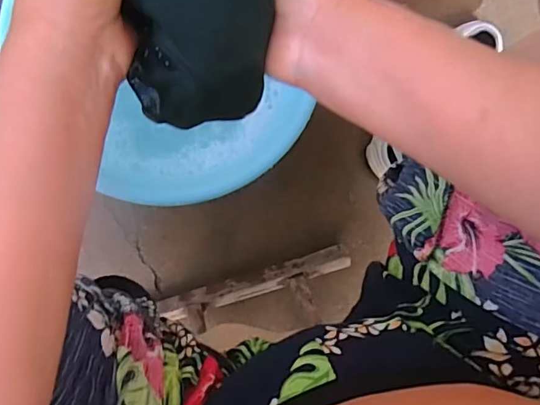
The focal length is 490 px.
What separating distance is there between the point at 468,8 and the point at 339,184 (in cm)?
30.6

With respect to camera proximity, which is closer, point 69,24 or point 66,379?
point 69,24

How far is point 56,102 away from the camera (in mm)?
191

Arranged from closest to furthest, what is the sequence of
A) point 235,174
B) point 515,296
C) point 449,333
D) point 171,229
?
point 515,296, point 449,333, point 235,174, point 171,229

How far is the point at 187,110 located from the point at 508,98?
0.470ft

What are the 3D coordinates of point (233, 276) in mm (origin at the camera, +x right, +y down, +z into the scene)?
(-49, 96, 660)

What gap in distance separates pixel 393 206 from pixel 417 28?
0.221m

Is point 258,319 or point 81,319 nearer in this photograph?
point 81,319

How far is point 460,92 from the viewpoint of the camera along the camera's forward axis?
214 mm

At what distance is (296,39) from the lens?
0.229m

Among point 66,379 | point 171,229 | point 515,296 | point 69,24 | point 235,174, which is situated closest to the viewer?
point 69,24

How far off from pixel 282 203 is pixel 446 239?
1.177ft

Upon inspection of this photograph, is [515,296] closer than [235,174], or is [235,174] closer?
[515,296]

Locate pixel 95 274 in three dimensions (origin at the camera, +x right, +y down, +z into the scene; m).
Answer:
(-0.235, 0.095, 0.655)

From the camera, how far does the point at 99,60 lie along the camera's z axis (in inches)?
8.00

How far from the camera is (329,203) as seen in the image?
0.702 metres

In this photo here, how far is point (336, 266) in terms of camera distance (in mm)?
671

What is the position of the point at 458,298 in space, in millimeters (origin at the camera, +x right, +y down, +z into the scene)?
(120, 60, 331)

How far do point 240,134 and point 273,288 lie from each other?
21.5 cm

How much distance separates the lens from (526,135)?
209 mm

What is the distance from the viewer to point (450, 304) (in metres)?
0.335

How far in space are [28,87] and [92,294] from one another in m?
0.190

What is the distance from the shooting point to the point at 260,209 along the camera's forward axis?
2.229ft
